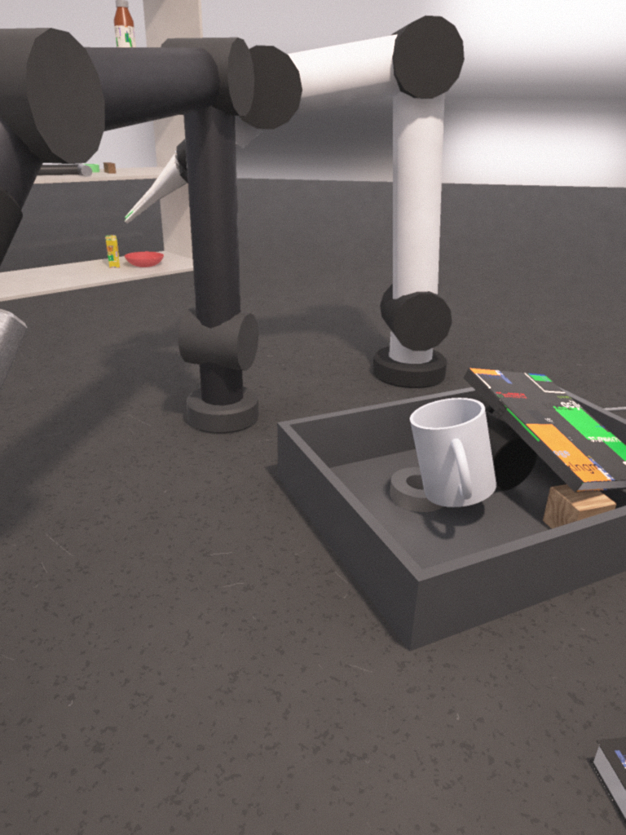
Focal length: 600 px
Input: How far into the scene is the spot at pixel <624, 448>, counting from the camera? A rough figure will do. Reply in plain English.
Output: Measured from the camera, the spot at pixel <624, 448> is 0.70 m away.
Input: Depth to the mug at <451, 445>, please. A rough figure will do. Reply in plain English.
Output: Seen from the camera, the mug at <451, 445> lies at a depth of 0.61 m.
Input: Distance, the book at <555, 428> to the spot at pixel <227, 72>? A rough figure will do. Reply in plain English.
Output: As the crow flies, the book at <555, 428> to the spot at pixel <227, 72> is 0.53 m.
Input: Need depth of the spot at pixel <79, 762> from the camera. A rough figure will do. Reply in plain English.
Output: From where the picture was taken, the spot at pixel <79, 762> is about 0.41 m away.
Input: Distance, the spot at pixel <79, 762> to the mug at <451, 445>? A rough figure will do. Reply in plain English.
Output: Straight-line distance, the spot at pixel <79, 762> to the mug at <451, 445>: 0.42 m.
